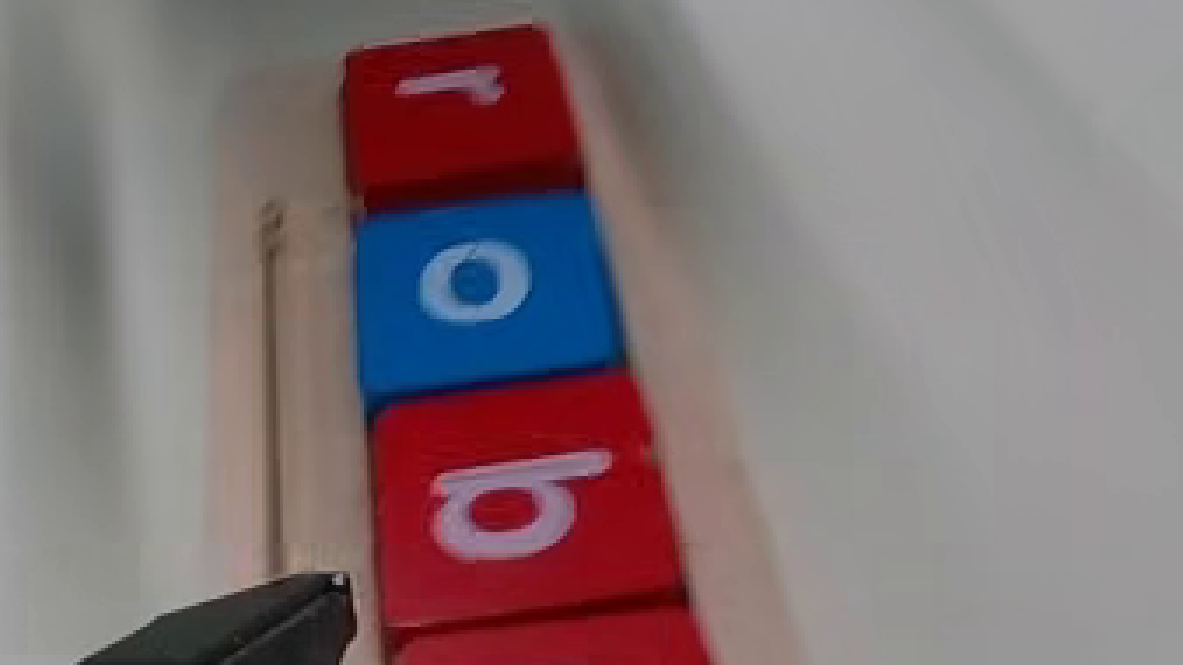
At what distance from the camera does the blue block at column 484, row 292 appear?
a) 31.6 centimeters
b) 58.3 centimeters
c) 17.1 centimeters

c)

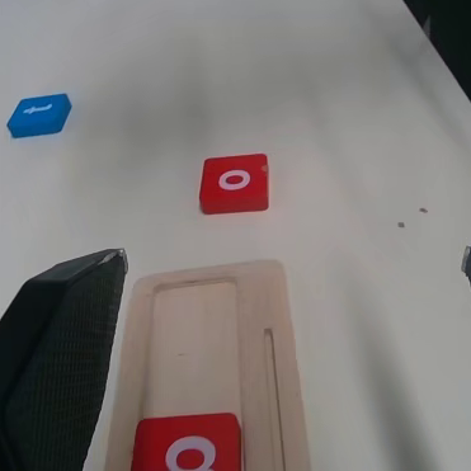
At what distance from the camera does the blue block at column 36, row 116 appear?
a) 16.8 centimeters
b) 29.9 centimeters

b)

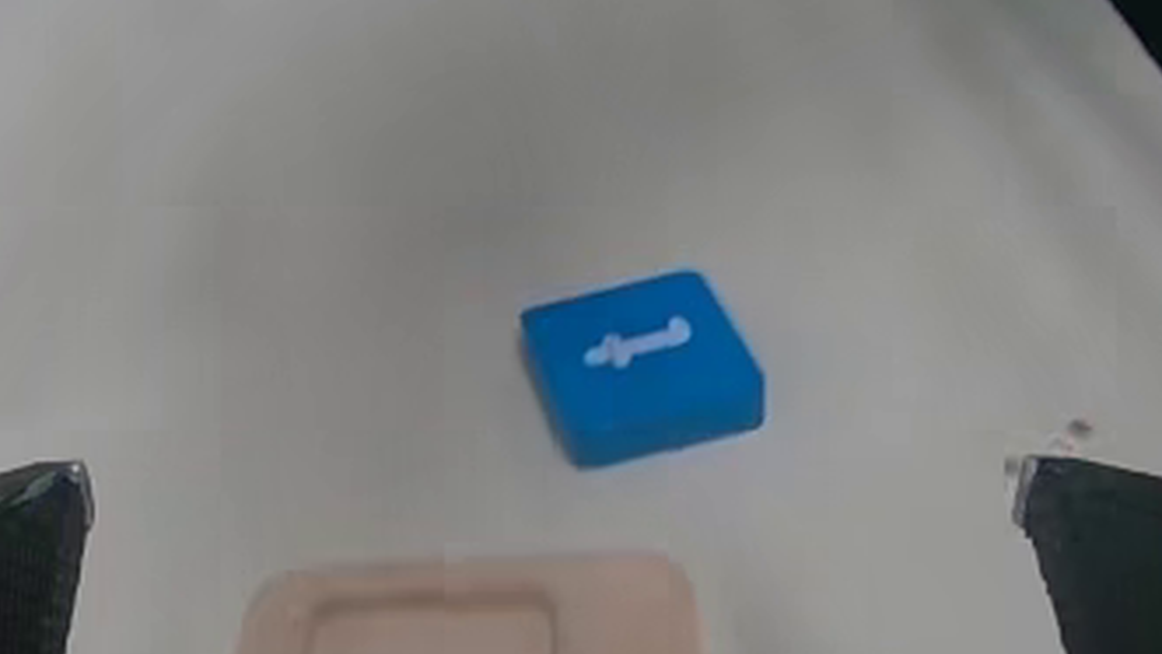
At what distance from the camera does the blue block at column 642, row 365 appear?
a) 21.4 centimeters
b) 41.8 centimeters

a)

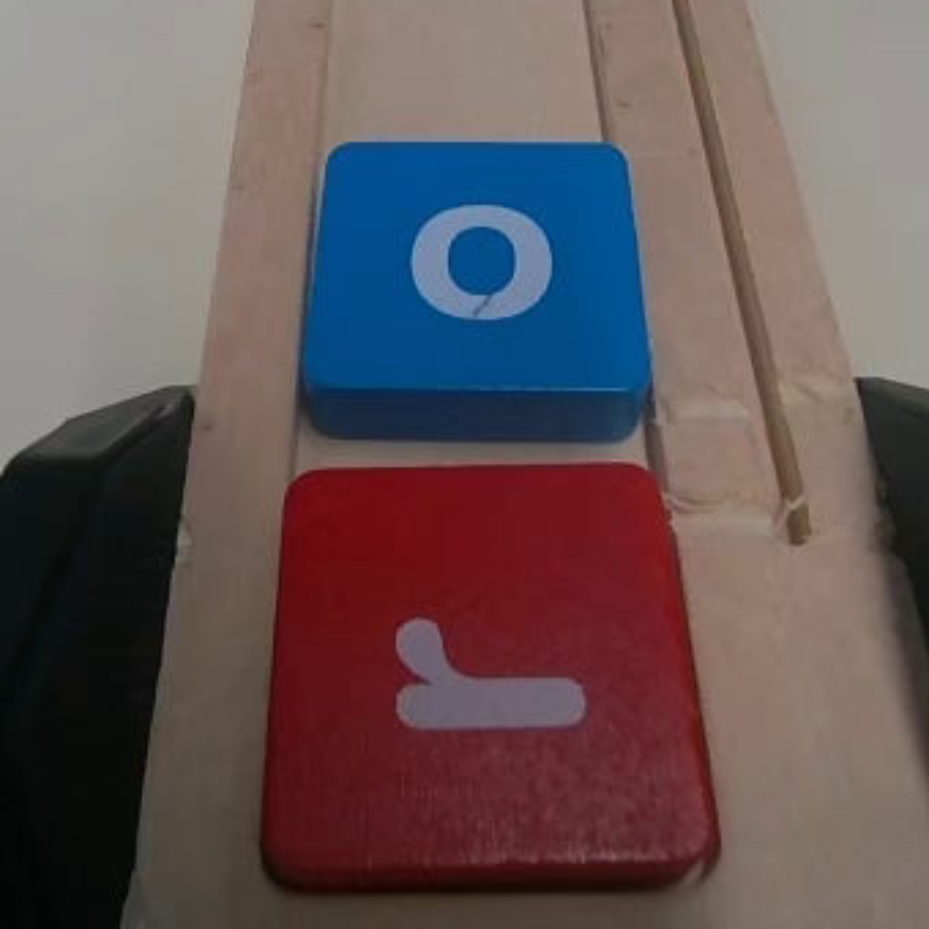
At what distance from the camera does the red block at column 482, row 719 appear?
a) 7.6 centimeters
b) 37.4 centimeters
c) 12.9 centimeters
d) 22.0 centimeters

a)

